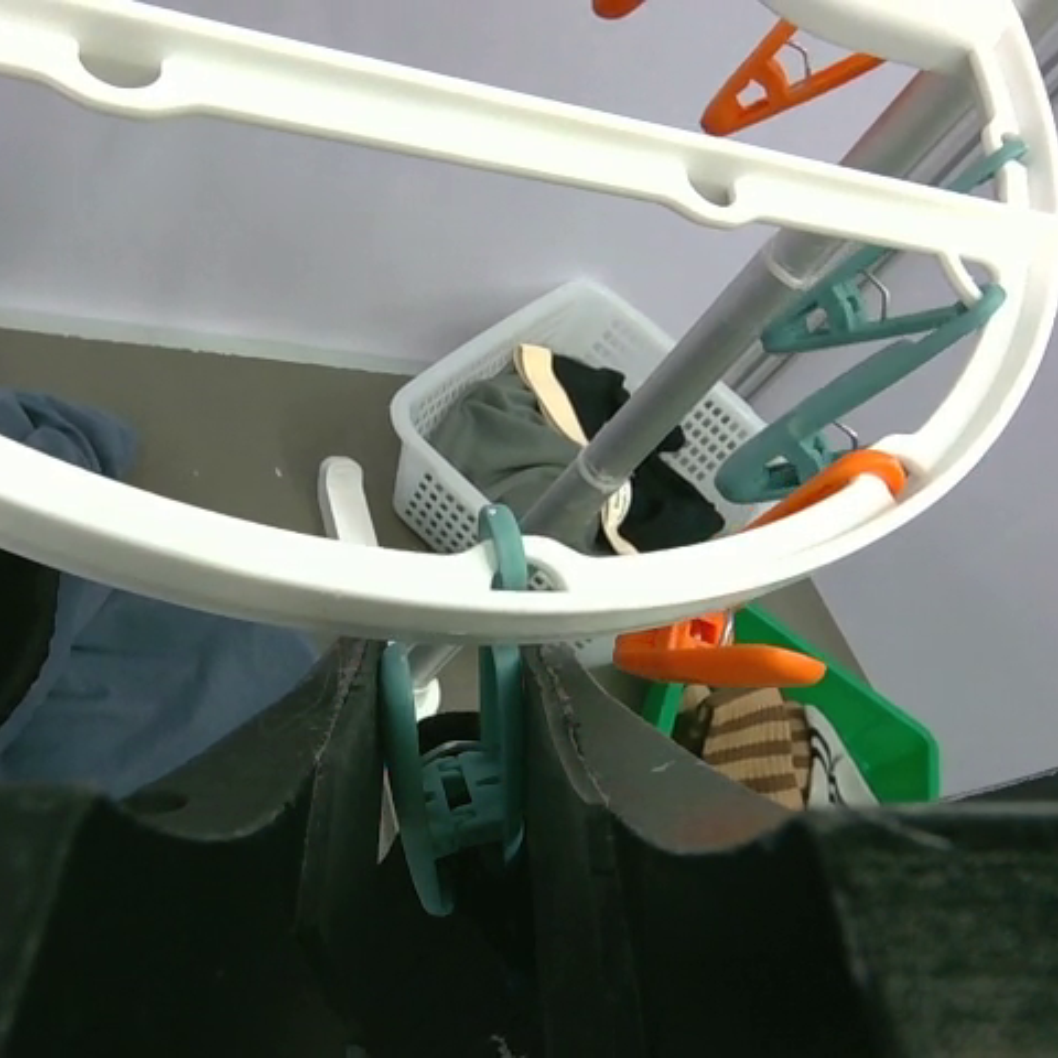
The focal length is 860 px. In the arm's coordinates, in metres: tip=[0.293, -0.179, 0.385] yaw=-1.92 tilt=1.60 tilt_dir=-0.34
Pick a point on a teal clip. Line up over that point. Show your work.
Teal clip: pixel (459, 803)
Going straight down, the gripper lands at: (117, 1034)
Gap right in the picture ≈ -0.001 m
Gap up in the picture ≈ -0.032 m (as if seen from straight overhead; perspective puts the point's pixel above the landing spot)
Picture right, in the arm's axes = (cos(yaw), sin(yaw)) = (cos(-1.92), sin(-1.92)) = (-0.342, -0.940)
Picture up, in the arm's axes = (-sin(yaw), cos(yaw)) = (0.940, -0.342)
Move = gap right × picture right + gap up × picture up = -0.001 × (-0.342, -0.940) + (-0.032) × (0.940, -0.342) = (-0.030, 0.012) m
Target = tip + move = (0.293, -0.179) + (-0.030, 0.012) = (0.263, -0.167) m
Length of the move = √((-0.030)² + 0.012²) = 0.032 m
Lined up before the move (within 0.02 m)? 0.032 ≥ 0.02, so no
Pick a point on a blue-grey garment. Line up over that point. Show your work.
Blue-grey garment: pixel (150, 682)
Going straight down, the gripper lands at: (117, 1034)
Gap right in the picture ≈ -0.025 m (as if seen from straight overhead; perspective puts the point's pixel right of the landing spot)
Gap up in the picture ≈ 0.175 m
Picture right, in the arm's axes = (cos(yaw), sin(yaw)) = (cos(-1.92), sin(-1.92)) = (-0.342, -0.940)
Picture up, in the arm's axes = (-sin(yaw), cos(yaw)) = (0.940, -0.342)
Move = gap right × picture right + gap up × picture up = -0.025 × (-0.342, -0.940) + 0.175 × (0.940, -0.342) = (0.173, -0.036) m
Target = tip + move = (0.293, -0.179) + (0.173, -0.036) = (0.466, -0.215) m
Length of the move = √(0.173² + (-0.036)²) = 0.177 m
Lined up before the move (within 0.02 m)? 0.177 ≥ 0.02, so no
